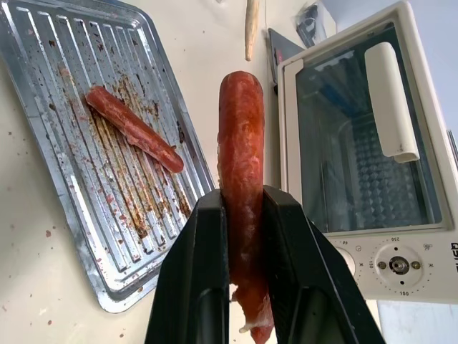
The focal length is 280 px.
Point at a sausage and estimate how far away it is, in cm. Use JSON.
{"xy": [140, 135], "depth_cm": 21.7}
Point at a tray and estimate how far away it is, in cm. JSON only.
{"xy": [127, 208], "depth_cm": 21.4}
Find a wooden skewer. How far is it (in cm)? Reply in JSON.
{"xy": [252, 18], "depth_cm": 18.4}
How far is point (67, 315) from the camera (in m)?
0.173
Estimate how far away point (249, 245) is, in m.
0.080
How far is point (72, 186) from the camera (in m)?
0.186
